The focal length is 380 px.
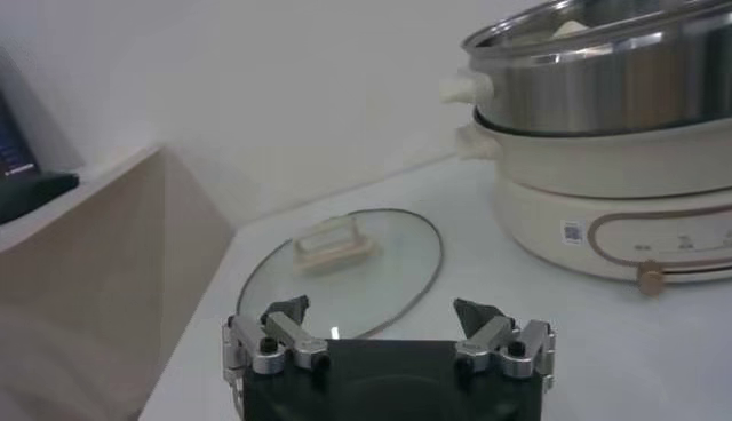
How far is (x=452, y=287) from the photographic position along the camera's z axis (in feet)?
1.314

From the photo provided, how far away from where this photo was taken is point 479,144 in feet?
1.212

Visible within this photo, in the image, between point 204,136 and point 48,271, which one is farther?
point 48,271

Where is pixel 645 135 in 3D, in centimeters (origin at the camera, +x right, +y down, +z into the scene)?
(18.6, -5.2, 25.0)

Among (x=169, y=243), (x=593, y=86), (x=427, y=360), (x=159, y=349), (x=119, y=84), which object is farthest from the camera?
(x=159, y=349)

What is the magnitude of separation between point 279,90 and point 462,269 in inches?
16.69

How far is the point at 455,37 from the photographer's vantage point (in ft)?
1.965

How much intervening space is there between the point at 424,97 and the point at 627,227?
16.45 inches

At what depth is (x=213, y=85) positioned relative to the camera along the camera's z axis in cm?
62.2

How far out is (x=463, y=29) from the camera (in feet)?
1.948

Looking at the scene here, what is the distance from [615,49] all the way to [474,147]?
0.501ft

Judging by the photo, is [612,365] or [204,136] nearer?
[612,365]

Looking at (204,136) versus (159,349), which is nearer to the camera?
(204,136)

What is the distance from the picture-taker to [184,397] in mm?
385

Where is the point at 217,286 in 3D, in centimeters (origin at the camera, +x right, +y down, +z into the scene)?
(-22.5, 11.0, 56.3)

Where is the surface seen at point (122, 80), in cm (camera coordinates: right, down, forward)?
(-40.4, -21.8, 61.4)

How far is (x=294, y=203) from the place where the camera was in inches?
28.49

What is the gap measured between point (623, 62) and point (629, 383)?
217 mm

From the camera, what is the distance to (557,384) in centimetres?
27.6

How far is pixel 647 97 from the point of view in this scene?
0.791 ft

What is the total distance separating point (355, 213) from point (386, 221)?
0.242ft

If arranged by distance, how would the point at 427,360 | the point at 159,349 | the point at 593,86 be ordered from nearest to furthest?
1. the point at 427,360
2. the point at 593,86
3. the point at 159,349

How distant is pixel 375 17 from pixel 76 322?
892 millimetres
